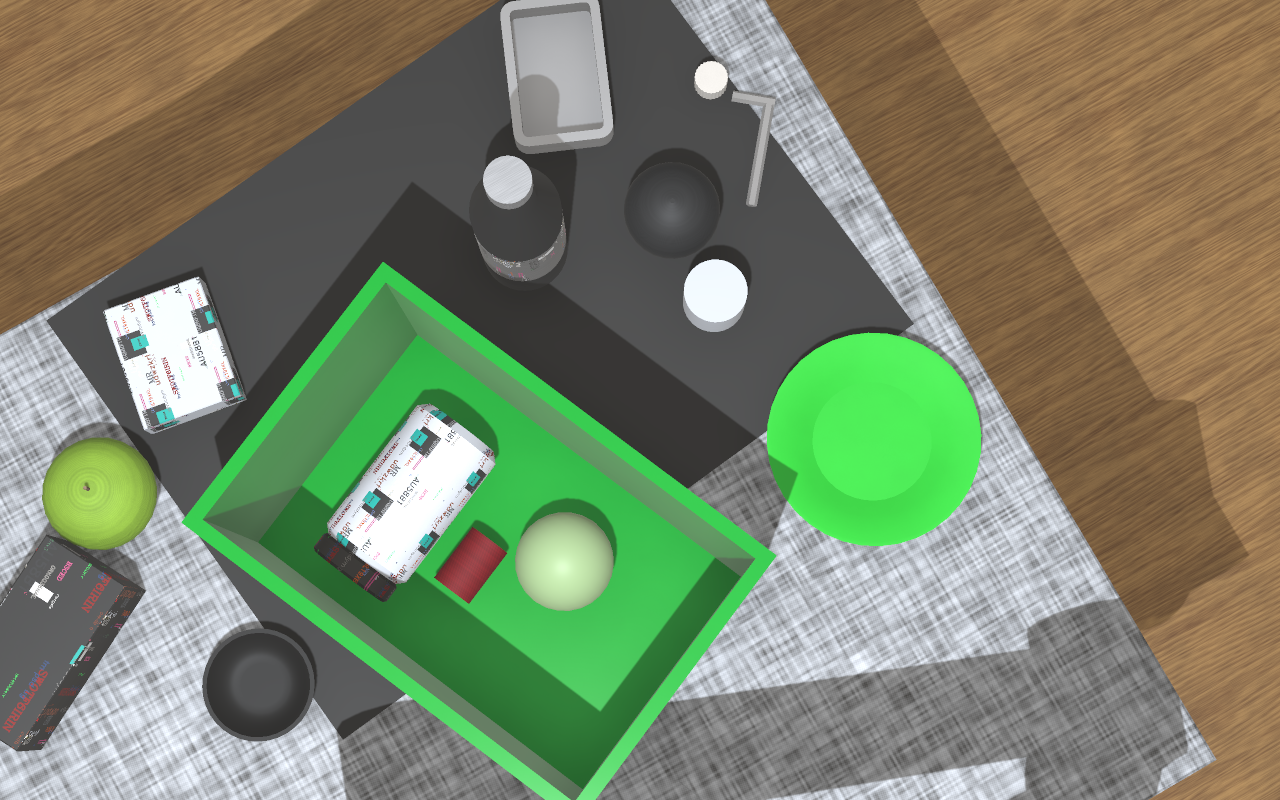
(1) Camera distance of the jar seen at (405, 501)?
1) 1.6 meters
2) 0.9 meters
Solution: 1
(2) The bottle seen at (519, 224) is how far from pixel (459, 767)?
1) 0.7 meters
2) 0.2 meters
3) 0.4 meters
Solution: 3
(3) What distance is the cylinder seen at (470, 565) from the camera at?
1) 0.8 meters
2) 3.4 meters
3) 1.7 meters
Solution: 3
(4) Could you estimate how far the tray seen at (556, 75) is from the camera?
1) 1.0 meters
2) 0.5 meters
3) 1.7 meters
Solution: 3
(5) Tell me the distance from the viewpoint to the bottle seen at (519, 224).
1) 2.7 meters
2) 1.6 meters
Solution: 2
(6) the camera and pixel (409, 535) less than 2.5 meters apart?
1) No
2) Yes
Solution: 2
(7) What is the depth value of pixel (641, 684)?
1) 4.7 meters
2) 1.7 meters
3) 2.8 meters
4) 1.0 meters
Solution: 2
